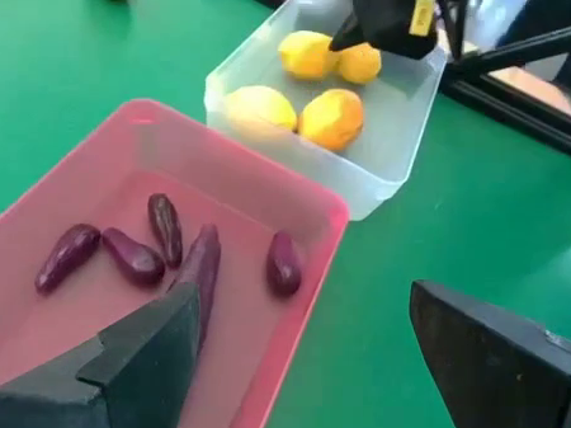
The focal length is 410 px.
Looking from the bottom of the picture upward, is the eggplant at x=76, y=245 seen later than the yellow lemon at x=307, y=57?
no
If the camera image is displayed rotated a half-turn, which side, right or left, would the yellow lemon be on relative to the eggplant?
left
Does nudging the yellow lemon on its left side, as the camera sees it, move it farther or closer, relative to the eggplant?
farther
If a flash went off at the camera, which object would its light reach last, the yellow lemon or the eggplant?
the yellow lemon
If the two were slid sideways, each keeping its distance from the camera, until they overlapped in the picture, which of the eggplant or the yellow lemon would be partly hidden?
the yellow lemon
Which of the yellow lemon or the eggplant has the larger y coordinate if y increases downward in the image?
the eggplant
